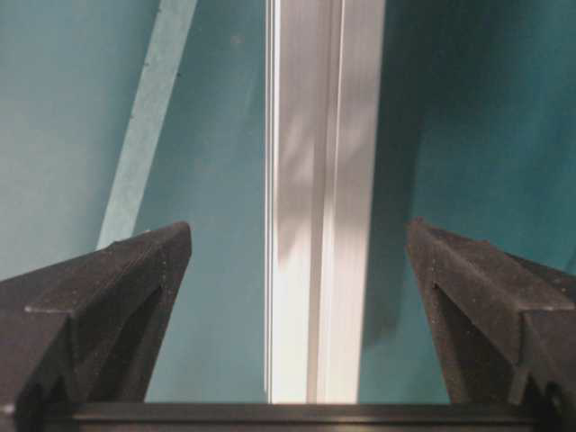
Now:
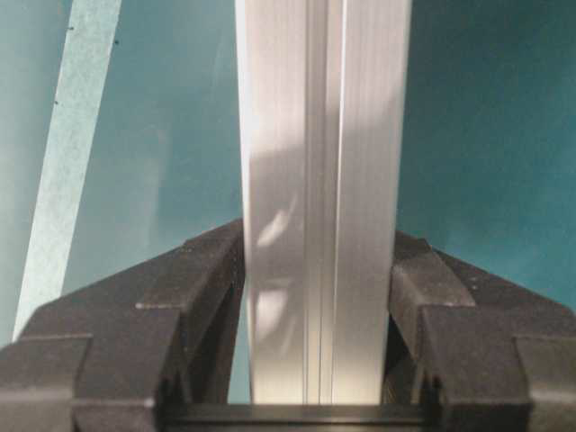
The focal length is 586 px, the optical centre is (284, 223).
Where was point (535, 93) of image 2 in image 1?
[481, 117]
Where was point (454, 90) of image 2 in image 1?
[421, 114]
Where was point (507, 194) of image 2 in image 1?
[462, 193]
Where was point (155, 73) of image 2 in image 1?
[204, 97]
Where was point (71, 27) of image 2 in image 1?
[147, 63]
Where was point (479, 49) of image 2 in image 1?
[439, 85]
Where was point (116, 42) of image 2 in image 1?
[178, 75]
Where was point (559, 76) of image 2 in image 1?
[498, 106]
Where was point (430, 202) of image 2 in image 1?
[404, 197]
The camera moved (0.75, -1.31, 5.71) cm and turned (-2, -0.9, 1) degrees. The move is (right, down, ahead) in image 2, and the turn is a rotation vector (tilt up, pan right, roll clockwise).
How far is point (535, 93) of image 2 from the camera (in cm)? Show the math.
Same point in image 1: (481, 117)
Lens distortion: small
With the camera's turn undone = (481, 117) rotated by (2, 0.9, -1) degrees = (491, 92)
Parallax in x = 491 - 535 = -44 px
Pixels from centre = 491 - 284 = 207 px
Depth = (focal length × move right - pixels from centre × move ahead) / parallax = (586 × 0.75 - 207 × 5.71) / (-44) = (439.5 - 1181.97) / (-44) = -742.47 / (-44) = 16.9 cm
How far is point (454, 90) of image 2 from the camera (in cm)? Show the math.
Same point in image 1: (421, 114)
Lens distortion: small
With the camera's turn undone = (421, 114) rotated by (2, 0.9, -1) degrees = (430, 90)
Parallax in x = 430 - 454 = -24 px
Pixels from centre = 430 - 284 = 146 px
Depth = (focal length × move right - pixels from centre × move ahead) / parallax = (586 × 0.75 - 146 × 5.71) / (-24) = (439.5 - 833.66) / (-24) = -394.16 / (-24) = 16.4 cm
